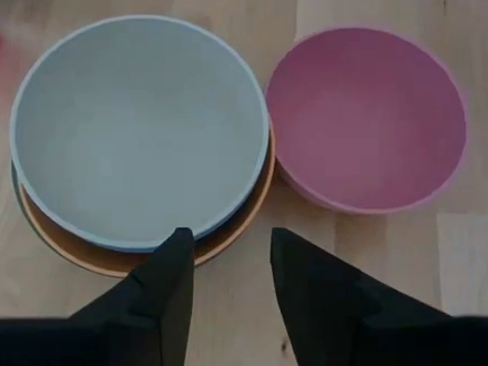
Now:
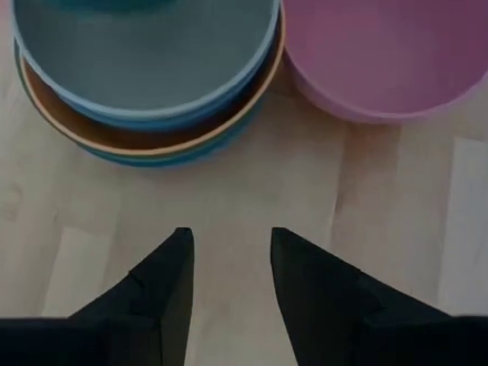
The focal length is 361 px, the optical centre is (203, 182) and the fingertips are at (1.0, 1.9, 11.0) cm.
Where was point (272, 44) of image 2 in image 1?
[264, 159]
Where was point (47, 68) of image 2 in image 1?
[47, 201]
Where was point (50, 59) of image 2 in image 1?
[51, 192]
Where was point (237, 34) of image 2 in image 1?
[232, 153]
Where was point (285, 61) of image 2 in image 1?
[276, 166]
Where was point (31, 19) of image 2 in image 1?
[30, 139]
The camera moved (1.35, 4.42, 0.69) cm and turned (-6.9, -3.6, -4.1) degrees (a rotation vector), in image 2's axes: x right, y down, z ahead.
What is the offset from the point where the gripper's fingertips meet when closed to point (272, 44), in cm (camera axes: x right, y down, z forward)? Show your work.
In image 1: (264, 159)
Lens distortion: small
Without the rotation = (264, 159) rotated by (6.9, 3.6, 4.1) degrees = (292, 120)
Parallax in y = 120 - 44 = 76 px
Pixels from centre = 120 - 182 = -62 px
Depth = (focal length * move down - pixels from centre * move ahead) / parallax = (361 * 4.42 - (-62) * 0.69) / 76 = (1595.62 - (-42.78)) / 76 = 1638.4 / 76 = 21.6 cm
Right of the camera = (x - centre x) * depth / focal length = (272 - 203) * 21.6 / 361 = 4.1 cm
Down from the camera = (y - centre y) * depth / focal length = (44 - 182) * 21.6 / 361 = -8.3 cm
From the fingertips = (right, down, depth) - fingertips = (4.1, -8.3, 21.6) - (1.0, 1.9, 11.0) = (3.1, -10.2, 10.6) cm
Is that point where the fingertips would close? no
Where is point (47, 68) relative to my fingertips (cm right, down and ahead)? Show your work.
In image 1: (47, 201)
Lens distortion: small
Without the rotation = (47, 201) rotated by (6.9, 3.6, 4.1) degrees = (73, 147)
Parallax in y = 147 - 68 = 79 px
Pixels from centre = 147 - 182 = -35 px
Depth = (focal length * move down - pixels from centre * move ahead) / parallax = (361 * 4.42 - (-35) * 0.69) / 79 = (1595.62 - (-24.15)) / 79 = 1619.77 / 79 = 20.5 cm
Right of the camera: about -9.0 cm
Down from the camera: about -6.6 cm
From the fingertips = (right, down, depth) - fingertips = (-9.0, -6.6, 20.5) - (1.0, 1.9, 11.0) = (-10.0, -8.5, 9.5) cm
Is that point where the fingertips would close? no
